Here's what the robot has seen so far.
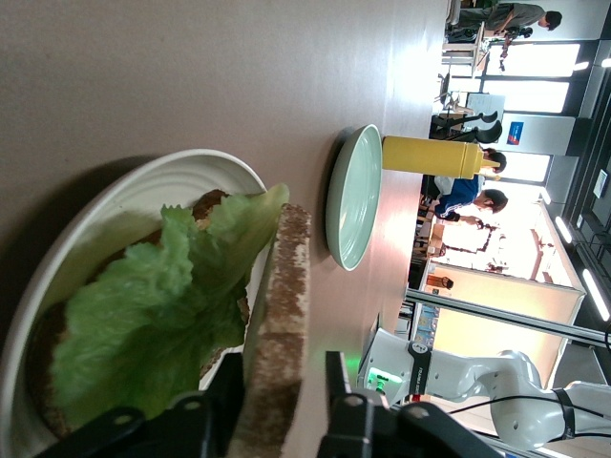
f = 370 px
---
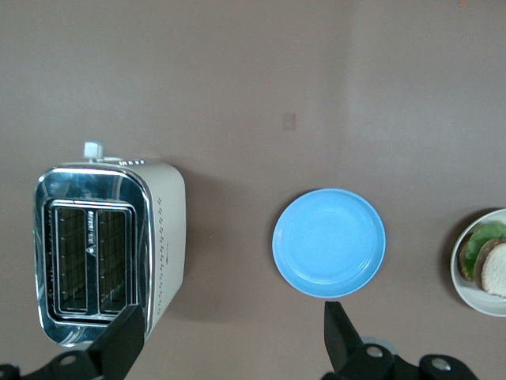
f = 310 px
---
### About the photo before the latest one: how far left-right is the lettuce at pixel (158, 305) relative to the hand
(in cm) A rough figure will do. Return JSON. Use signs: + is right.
{"right_cm": -5}

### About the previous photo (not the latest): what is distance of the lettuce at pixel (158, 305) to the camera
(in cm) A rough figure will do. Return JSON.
{"result_cm": 16}

